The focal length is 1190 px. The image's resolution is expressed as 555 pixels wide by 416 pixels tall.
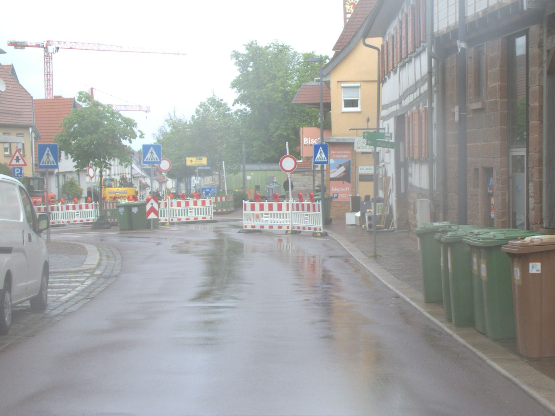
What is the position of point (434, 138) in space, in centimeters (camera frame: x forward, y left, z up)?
(2836, -374, 164)

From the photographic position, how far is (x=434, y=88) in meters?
29.2

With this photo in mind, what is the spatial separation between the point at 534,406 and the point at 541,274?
193 centimetres

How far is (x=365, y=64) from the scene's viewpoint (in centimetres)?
5104

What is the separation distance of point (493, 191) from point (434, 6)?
6310 mm

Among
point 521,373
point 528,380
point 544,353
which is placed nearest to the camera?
point 528,380

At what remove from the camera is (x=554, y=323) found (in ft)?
33.8

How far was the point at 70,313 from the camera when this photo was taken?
52.5ft

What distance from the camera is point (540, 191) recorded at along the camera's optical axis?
20.4m

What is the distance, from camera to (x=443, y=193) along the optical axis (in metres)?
27.1

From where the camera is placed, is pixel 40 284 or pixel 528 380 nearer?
pixel 528 380

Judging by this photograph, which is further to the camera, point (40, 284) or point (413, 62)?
point (413, 62)

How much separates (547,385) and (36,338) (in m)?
6.24

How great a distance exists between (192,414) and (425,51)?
23.5 metres

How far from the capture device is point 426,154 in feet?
97.8

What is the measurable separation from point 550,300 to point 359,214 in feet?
107

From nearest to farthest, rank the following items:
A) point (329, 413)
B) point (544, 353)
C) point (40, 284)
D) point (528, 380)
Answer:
point (329, 413), point (528, 380), point (544, 353), point (40, 284)

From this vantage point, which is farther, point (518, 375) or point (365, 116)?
point (365, 116)

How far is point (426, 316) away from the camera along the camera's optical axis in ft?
48.9

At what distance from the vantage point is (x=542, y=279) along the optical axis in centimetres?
1029

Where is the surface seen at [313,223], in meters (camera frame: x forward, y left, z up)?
(38.39, -1.17, -0.50)

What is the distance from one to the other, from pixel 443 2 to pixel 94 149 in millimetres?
24178

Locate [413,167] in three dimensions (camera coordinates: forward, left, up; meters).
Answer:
(37.11, -4.25, 1.25)
